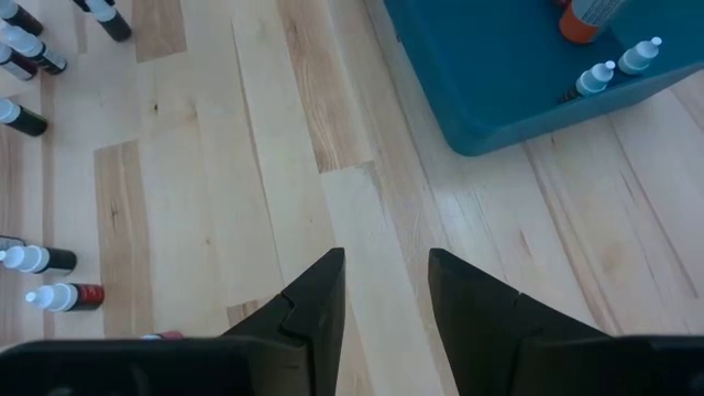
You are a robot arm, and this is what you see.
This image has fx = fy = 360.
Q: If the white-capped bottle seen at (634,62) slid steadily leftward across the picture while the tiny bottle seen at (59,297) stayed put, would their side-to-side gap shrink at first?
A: yes
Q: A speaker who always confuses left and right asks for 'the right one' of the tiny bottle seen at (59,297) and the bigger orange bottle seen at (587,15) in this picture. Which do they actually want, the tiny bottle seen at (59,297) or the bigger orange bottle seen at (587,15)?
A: the tiny bottle
